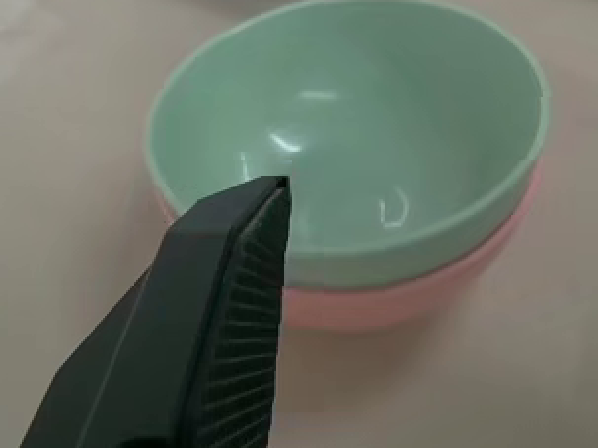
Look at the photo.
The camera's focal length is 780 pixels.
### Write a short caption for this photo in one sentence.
A dark gripper finger reaches toward a pale green bowl stacked on a pink one.

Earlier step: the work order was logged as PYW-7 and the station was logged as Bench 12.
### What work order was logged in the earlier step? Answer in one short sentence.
The work order was logged as PYW-7.

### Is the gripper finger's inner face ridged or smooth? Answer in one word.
Ridged

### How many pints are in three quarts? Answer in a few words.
Six pints

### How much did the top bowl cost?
I can't tell the bowl's price from the photo.

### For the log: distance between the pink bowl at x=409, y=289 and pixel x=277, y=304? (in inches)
It comes to 5.9 inches.

